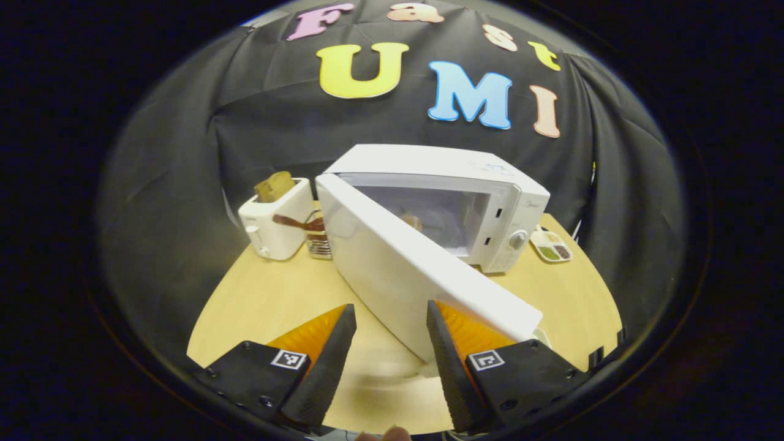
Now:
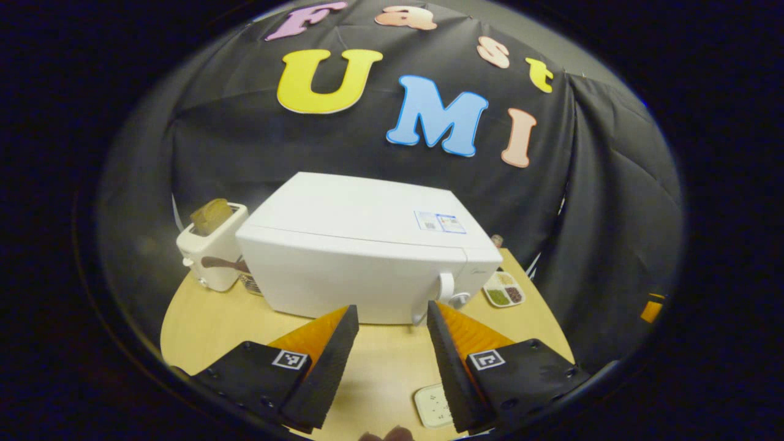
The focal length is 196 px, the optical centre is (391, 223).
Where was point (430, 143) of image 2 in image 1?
[468, 118]
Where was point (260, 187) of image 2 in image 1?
[314, 166]
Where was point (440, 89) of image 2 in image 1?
[466, 71]
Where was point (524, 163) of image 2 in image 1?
[556, 133]
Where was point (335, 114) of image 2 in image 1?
[379, 97]
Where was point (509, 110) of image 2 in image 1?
[531, 87]
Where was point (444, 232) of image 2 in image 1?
[497, 173]
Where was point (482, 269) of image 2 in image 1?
[535, 202]
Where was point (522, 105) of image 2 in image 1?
[540, 82]
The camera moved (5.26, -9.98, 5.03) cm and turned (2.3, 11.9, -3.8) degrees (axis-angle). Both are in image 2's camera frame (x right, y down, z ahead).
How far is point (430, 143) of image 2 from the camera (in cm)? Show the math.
In image 1: (468, 118)
Lens distortion: too large to triangulate
Depth by eye: about 64.6 cm
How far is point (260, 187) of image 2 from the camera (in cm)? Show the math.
In image 1: (314, 166)
Lens distortion: too large to triangulate
Depth by eye: about 60.0 cm
